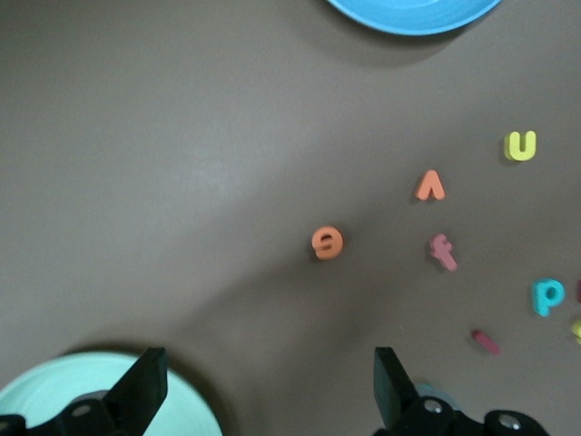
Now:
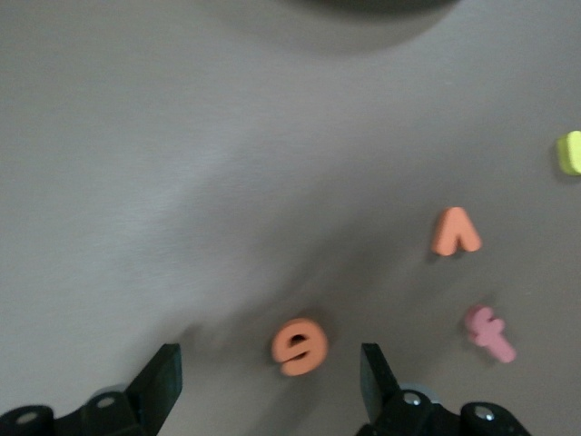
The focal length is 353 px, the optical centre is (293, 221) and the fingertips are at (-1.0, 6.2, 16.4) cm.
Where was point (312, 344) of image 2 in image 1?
[334, 241]
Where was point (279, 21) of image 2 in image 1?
[338, 42]
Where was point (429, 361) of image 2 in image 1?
[403, 264]
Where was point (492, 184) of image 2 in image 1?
[458, 159]
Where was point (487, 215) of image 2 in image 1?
[452, 178]
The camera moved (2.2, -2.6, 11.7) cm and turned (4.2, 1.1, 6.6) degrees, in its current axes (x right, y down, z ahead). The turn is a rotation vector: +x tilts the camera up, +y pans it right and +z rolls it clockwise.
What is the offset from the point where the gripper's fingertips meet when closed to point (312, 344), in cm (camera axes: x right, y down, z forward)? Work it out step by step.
In image 1: (334, 241)
Lens distortion: small
With the camera's turn undone = (334, 241) rotated by (-4.2, -1.1, -6.6) degrees = (331, 262)
Parallax in y = 262 - 344 = -82 px
Pixels from centre = 262 - 221 = 41 px
Depth = (focal length * move down - pixels from centre * move ahead) / parallax = (353 * (-2.6) - 41 * 11.7) / (-82) = (-917.8 - 479.7) / (-82) = -1397.5 / (-82) = 17.0 cm
Right of the camera = (x - centre x) * depth / focal length = (312 - 293) * 17.0 / 353 = 0.9 cm
Down from the camera = (y - centre y) * depth / focal length = (344 - 221) * 17.0 / 353 = 5.9 cm
From the fingertips = (right, down, depth) - fingertips = (0.9, 5.9, 17.0) - (-1.0, 6.2, 16.4) = (1.9, -0.3, 0.6) cm
If I closed now, would that point be between the fingertips? maybe
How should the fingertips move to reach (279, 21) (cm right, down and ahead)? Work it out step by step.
In image 1: (338, 42)
Lens distortion: small
With the camera's turn undone = (338, 42) rotated by (-4.2, -1.1, -6.6) degrees = (311, 70)
Parallax in y = 70 - 21 = 49 px
Pixels from centre = 70 - 221 = -151 px
Depth = (focal length * move down - pixels from centre * move ahead) / parallax = (353 * (-2.6) - (-151) * 11.7) / 49 = (-917.8 - (-1766.7)) / 49 = 848.9 / 49 = 17.3 cm
Right of the camera = (x - centre x) * depth / focal length = (279 - 293) * 17.3 / 353 = -0.7 cm
Down from the camera = (y - centre y) * depth / focal length = (21 - 221) * 17.3 / 353 = -9.8 cm
From the fingertips = (right, down, depth) - fingertips = (-0.7, -9.8, 17.3) - (-1.0, 6.2, 16.4) = (0.3, -16.0, 0.9) cm
If I closed now, would that point be between the fingertips? no
